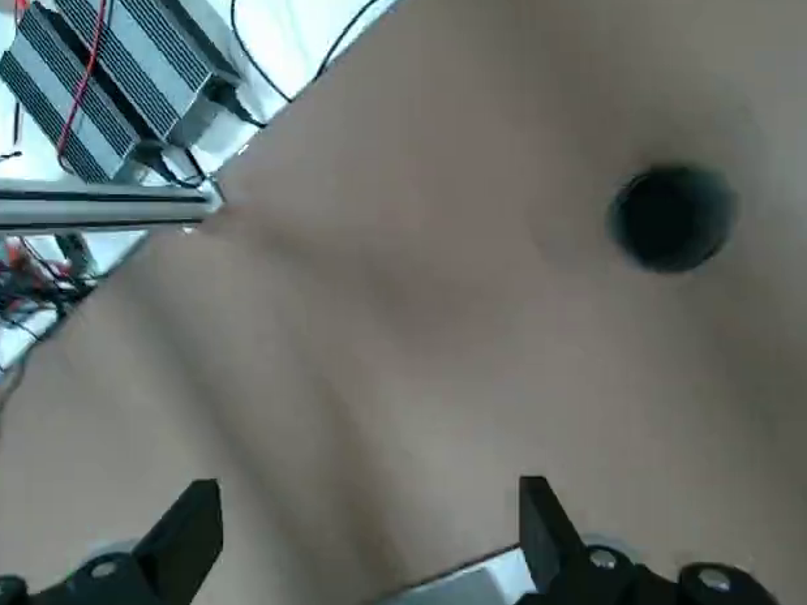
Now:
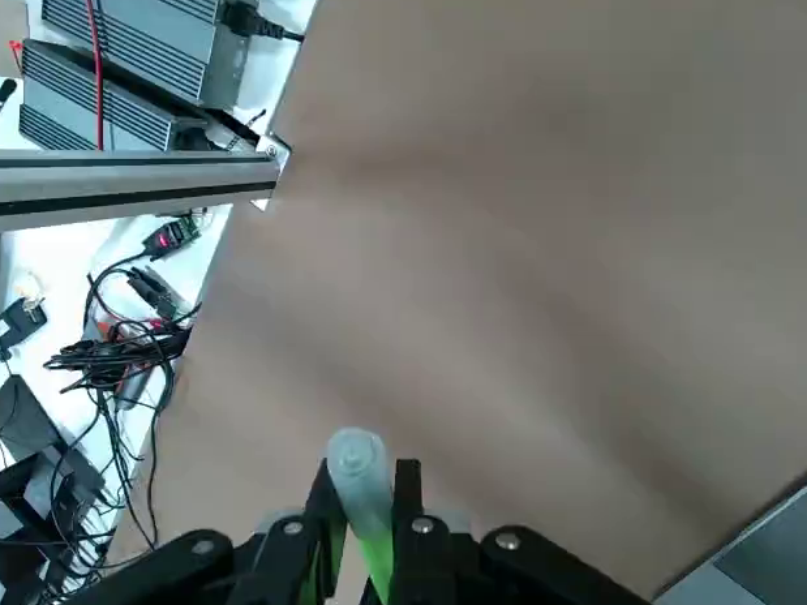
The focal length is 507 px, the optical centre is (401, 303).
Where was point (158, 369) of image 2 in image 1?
[51, 308]
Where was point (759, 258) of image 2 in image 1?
[493, 423]
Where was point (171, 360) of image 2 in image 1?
[65, 303]
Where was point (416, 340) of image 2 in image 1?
[265, 378]
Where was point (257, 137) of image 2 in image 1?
[203, 177]
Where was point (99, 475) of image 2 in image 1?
out of view
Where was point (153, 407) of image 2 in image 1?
[34, 334]
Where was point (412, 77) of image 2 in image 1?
[329, 199]
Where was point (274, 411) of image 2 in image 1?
[139, 382]
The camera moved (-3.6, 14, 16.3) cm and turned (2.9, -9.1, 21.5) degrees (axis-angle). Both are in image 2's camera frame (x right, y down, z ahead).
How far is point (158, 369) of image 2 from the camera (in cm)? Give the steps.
Match in image 1: (51, 308)
Lens distortion: small
Without the rotation = (51, 308) rotated by (-2.9, 9.1, -21.5) degrees = (183, 435)
Parallax in y = 435 - 369 = 66 px
Pixels from centre = 435 - 303 = 132 px
Depth = (focal length × move down - pixels from centre × move ahead) / parallax = (507 × 14 - 132 × 16.3) / 66 = (7098 - 2151.6) / 66 = 4946.4 / 66 = 74.9 cm
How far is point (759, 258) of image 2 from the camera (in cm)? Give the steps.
Match in image 1: (493, 423)
Lens distortion: small
Without the rotation = (493, 423) rotated by (-2.9, 9.1, -21.5) degrees = (625, 396)
Parallax in y = 396 - 258 = 138 px
Pixels from centre = 396 - 303 = 93 px
Depth = (focal length × move down - pixels from centre × move ahead) / parallax = (507 × 14 - 93 × 16.3) / 138 = (7098 - 1515.9) / 138 = 5582.1 / 138 = 40.5 cm
